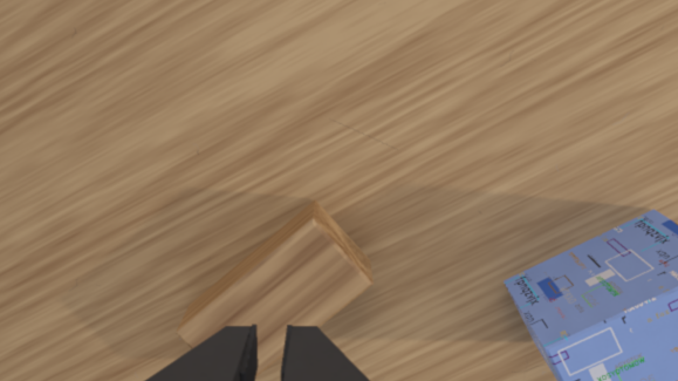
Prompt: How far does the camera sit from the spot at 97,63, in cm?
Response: ~24.7 centimetres.

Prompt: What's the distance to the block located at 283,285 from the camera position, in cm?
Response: ~24.3 centimetres.

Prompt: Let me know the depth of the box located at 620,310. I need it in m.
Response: ~0.215 metres.

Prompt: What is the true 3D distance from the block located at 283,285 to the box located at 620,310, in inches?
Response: ~4.6 inches.

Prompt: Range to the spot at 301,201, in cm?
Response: ~26.2 centimetres.

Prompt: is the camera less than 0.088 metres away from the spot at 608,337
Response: No.

